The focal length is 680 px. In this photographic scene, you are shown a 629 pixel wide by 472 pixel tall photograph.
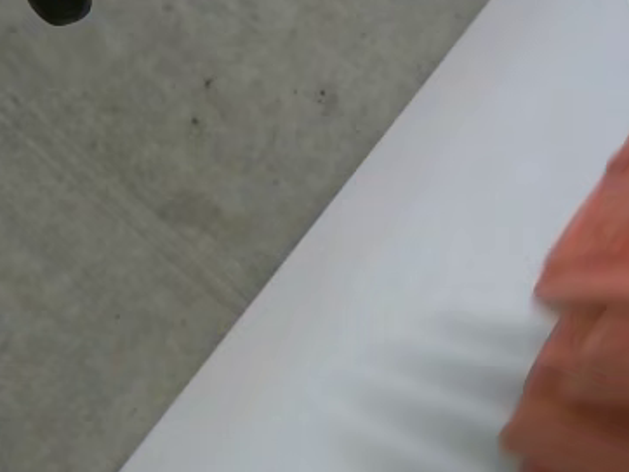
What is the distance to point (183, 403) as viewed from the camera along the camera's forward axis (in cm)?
59.8

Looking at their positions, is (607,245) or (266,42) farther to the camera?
(266,42)

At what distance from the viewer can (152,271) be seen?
0.620m

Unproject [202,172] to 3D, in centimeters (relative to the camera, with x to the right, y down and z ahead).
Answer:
(-10.4, -6.0, 63.8)

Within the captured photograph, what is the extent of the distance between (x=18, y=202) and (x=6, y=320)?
9.8 centimetres

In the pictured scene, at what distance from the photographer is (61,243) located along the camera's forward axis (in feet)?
1.936

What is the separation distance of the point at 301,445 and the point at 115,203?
317 mm

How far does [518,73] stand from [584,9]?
0.224 feet

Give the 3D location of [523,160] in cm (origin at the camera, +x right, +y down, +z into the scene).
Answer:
(12.6, -4.6, 40.4)

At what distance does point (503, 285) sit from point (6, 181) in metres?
0.431

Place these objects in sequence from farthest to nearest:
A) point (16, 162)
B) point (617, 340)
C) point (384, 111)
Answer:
1. point (384, 111)
2. point (16, 162)
3. point (617, 340)

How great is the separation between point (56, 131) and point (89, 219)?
3.23 inches

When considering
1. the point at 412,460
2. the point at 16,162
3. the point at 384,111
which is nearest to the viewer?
the point at 412,460

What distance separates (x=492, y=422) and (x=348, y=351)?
0.488ft

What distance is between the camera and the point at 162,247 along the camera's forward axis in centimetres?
62.3

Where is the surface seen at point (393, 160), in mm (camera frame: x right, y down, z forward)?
(72, -69, 615)

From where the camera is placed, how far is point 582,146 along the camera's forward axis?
36.0 centimetres

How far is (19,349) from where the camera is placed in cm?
57.7

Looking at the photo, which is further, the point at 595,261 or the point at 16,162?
the point at 16,162

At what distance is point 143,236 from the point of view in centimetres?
61.7

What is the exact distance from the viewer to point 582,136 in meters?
0.368

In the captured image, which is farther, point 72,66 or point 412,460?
point 72,66

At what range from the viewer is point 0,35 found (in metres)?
0.573
